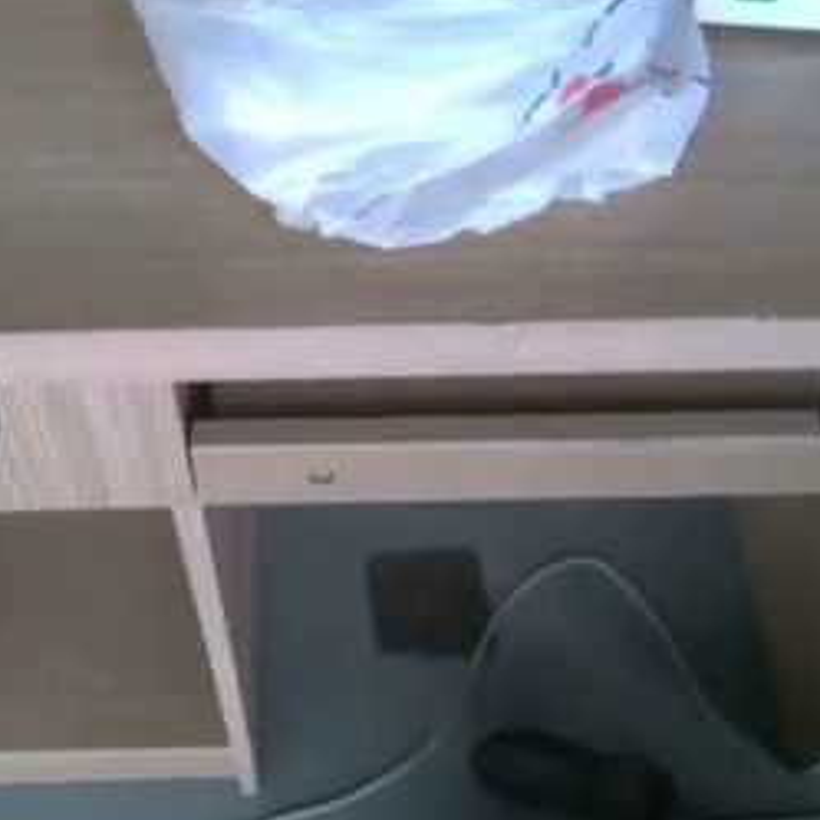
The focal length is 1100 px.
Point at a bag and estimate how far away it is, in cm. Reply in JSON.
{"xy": [416, 107], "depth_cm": 31.8}
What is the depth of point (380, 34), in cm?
30.6
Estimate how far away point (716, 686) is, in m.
0.935
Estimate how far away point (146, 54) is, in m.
0.413
